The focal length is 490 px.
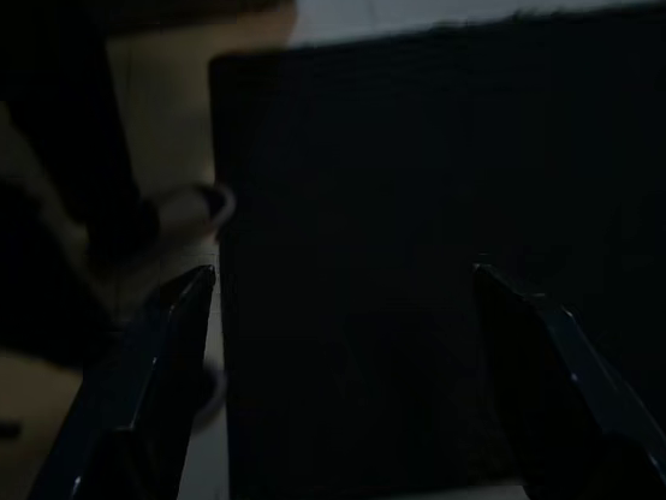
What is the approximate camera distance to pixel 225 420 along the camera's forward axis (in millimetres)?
598

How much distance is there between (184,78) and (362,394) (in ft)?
2.02

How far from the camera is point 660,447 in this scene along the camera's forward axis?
6.4 cm

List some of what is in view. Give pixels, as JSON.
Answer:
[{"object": "shoe", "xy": [188, 206]}]

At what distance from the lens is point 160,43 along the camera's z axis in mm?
890

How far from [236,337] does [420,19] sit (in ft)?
2.22

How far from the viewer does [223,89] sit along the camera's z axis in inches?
33.03

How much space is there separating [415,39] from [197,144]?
441 millimetres

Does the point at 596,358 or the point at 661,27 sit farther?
the point at 661,27

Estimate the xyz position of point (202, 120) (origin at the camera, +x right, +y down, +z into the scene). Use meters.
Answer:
(-0.221, -0.218, 0.814)

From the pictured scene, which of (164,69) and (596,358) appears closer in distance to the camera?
(596,358)

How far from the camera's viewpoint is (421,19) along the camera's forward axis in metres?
0.92

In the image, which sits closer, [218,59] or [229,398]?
[229,398]

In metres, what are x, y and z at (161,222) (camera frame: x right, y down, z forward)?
(-0.256, -0.040, 0.722)

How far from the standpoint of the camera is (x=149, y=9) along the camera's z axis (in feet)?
2.88

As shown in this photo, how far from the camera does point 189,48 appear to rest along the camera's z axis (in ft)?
2.89

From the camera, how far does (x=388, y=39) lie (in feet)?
2.92

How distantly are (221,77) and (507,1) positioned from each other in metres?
0.56
